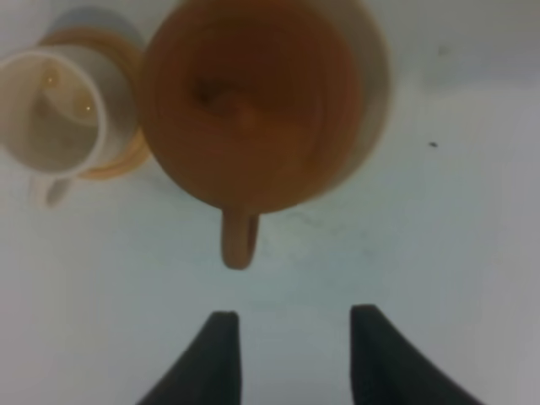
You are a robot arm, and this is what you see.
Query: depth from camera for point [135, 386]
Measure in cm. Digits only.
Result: 32.0
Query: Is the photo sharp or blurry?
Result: The photo is blurry, with soft edges throughout.
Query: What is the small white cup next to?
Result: It is next to a large round brown object.
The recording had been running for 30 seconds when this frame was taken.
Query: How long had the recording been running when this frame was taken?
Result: It had been running for 30 seconds.
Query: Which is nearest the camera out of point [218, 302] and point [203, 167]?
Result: point [203, 167]
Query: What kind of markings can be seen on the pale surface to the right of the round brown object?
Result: There are a few small dark specks on the surface.
